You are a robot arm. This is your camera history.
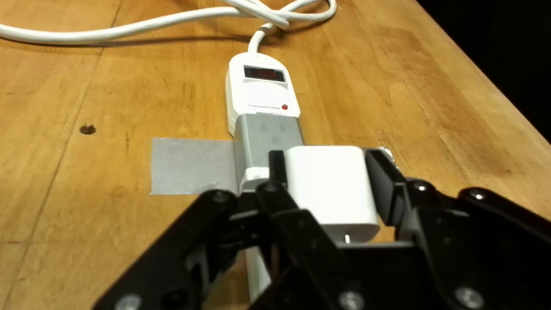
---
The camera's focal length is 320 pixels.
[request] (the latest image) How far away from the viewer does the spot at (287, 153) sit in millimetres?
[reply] The depth at the spot at (287, 153) is 155 mm.
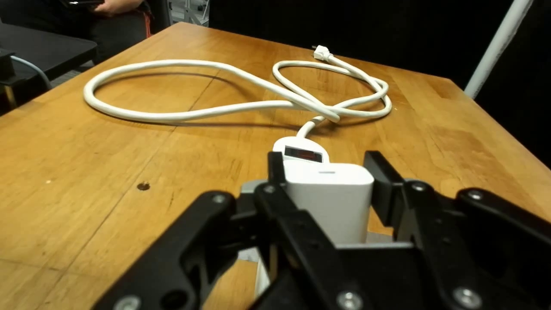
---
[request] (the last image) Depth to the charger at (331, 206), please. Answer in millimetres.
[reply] The camera sees the charger at (331, 206) at a depth of 144 mm.
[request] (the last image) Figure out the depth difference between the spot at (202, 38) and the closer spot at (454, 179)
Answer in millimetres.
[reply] The depth of the spot at (202, 38) exceeds that of the spot at (454, 179) by 257 mm.
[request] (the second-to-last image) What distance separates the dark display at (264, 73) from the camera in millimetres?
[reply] From where the picture was taken, the dark display at (264, 73) is about 240 mm away.
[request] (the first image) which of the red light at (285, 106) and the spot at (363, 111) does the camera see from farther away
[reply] Between the red light at (285, 106) and the spot at (363, 111), the greater distance from the camera belongs to the spot at (363, 111).
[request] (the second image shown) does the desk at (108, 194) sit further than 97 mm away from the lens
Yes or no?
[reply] Yes
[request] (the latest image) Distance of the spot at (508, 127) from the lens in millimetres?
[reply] The z-distance from the camera to the spot at (508, 127) is 630 mm.
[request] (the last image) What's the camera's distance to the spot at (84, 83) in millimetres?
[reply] From where the picture was taken, the spot at (84, 83) is about 361 mm away.
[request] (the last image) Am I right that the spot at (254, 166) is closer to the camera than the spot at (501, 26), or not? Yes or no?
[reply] Yes
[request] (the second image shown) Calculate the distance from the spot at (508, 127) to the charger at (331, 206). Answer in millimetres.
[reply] Taking depth into account, the spot at (508, 127) and the charger at (331, 206) are 658 mm apart.
